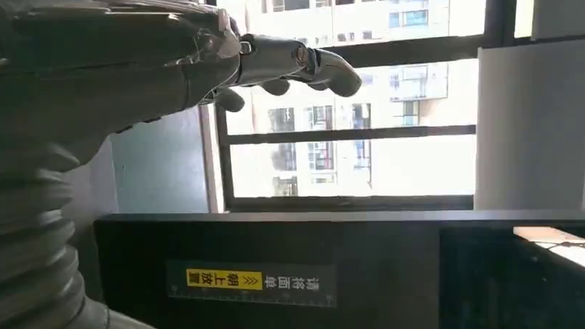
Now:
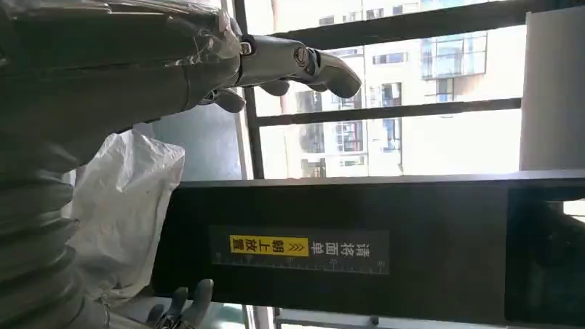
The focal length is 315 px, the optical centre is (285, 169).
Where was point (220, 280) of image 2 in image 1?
[174, 314]
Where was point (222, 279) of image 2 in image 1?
[176, 312]
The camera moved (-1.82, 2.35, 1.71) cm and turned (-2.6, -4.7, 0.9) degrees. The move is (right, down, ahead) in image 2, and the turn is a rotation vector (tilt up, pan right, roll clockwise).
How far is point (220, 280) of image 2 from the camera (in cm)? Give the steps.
Same point in image 1: (174, 314)
Lens distortion: small
Without the rotation = (174, 314) rotated by (2.6, 4.7, -0.9) degrees = (206, 295)
Parallax in y = 295 − 280 = 15 px
Pixels from centre = 295 − 169 = 126 px
Depth = (focal length × move down − pixels from centre × move ahead) ÷ parallax = (315 × 2.35 − 126 × 1.71) ÷ 15 = (740.25 − 215.46) ÷ 15 = 524.79 ÷ 15 = 35.0 cm
